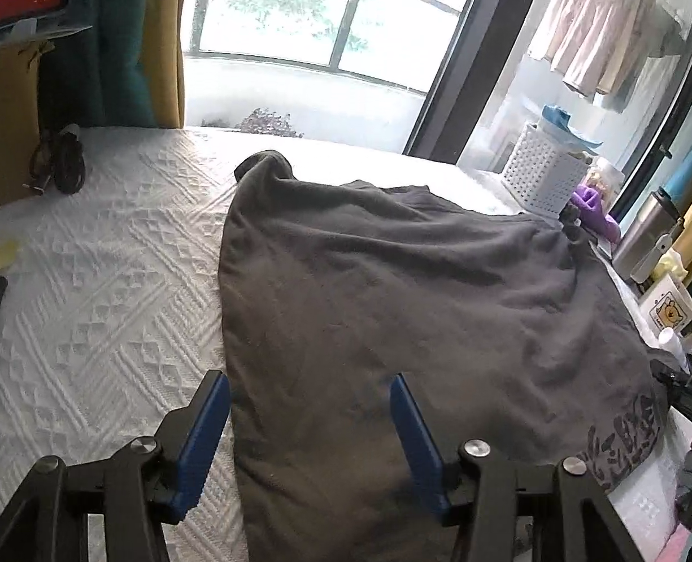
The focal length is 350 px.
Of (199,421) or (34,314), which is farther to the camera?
(34,314)

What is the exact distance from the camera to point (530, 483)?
66 millimetres

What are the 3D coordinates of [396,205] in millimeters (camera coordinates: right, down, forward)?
(47, -68, 309)

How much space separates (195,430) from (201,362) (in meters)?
0.10

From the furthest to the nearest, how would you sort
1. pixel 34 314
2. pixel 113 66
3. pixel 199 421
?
1. pixel 113 66
2. pixel 34 314
3. pixel 199 421

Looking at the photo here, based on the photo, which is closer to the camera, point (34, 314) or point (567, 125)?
point (34, 314)

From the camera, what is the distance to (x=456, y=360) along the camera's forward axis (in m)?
0.21

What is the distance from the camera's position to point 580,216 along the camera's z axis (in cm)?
50.5

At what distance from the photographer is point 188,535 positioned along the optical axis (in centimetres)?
10.7

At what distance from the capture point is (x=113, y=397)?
0.13 m

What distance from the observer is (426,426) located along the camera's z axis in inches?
3.38

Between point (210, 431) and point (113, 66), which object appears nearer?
point (210, 431)

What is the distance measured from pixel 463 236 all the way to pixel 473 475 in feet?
0.93

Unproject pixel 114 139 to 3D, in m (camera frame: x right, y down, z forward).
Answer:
(-0.230, -0.147, 0.274)

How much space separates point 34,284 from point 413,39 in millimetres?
2139

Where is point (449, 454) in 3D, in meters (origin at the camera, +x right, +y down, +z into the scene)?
(0.026, 0.042, 0.075)

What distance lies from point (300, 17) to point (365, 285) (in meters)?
1.78

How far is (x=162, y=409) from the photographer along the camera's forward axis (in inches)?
5.57

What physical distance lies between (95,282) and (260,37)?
1760 mm

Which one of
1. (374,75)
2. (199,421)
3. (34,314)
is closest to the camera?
(199,421)

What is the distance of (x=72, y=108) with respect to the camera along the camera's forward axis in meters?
0.24

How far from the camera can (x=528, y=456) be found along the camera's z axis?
18.1 centimetres

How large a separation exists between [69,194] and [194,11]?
5.333ft
